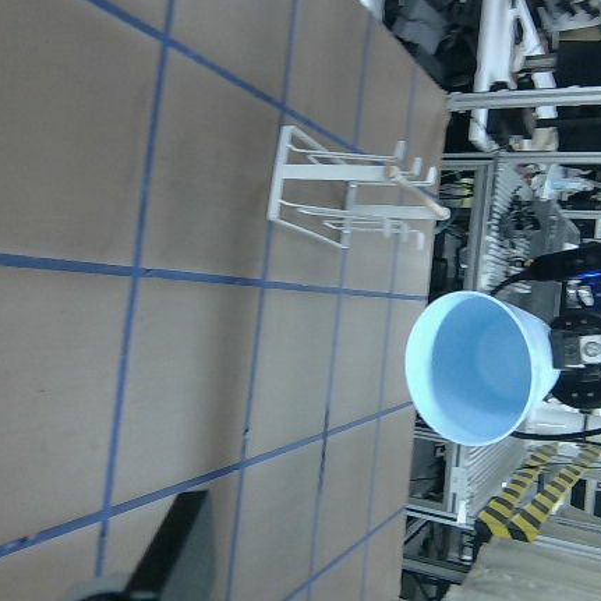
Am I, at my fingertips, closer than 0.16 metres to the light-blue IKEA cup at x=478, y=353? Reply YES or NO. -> NO
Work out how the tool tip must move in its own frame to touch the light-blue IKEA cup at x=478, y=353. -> right: 0.065 metres, down: 0.028 metres, forward: 0.262 metres
